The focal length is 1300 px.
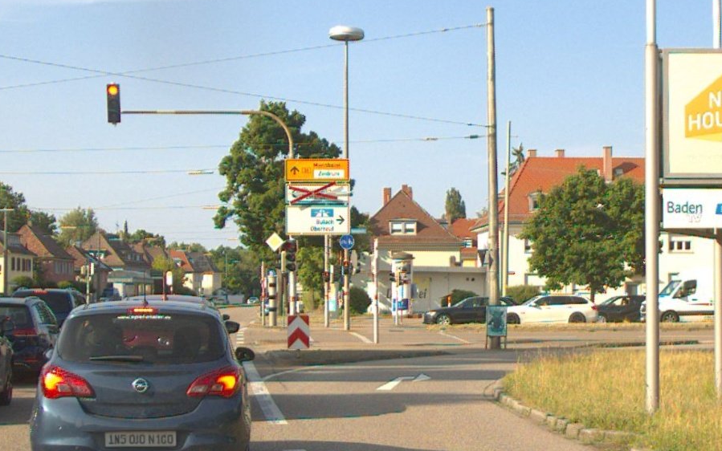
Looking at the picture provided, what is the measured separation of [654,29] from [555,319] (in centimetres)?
4227

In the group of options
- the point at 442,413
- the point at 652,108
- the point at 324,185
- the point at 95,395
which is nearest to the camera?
the point at 95,395

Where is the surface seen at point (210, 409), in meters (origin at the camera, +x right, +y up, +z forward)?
(-1.15, -1.34, 9.84)

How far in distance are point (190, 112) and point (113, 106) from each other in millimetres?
2331

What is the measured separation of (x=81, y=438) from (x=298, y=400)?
33.5 feet

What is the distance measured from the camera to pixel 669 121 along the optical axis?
51.6 feet

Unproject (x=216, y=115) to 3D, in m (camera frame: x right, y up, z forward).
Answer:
(-4.41, 3.22, 40.08)

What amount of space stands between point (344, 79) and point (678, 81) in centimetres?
3982

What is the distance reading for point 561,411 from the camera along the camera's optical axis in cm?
1669

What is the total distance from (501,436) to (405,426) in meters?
1.53

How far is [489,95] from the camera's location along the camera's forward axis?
39375 millimetres

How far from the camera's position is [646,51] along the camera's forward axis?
52.2 feet

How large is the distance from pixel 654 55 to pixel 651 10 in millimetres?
532

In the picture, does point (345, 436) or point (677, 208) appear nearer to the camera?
point (345, 436)

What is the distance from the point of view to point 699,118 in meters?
15.7

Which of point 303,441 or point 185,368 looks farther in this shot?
point 303,441

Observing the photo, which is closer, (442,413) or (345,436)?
(345,436)

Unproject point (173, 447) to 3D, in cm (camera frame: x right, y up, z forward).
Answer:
(-143, -161, 985)

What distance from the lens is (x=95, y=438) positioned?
378 inches

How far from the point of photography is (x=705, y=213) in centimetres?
1567

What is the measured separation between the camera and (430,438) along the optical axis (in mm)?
14506

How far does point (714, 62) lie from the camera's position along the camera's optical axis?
621 inches

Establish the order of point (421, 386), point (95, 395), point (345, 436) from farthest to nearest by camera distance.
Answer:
point (421, 386) > point (345, 436) > point (95, 395)
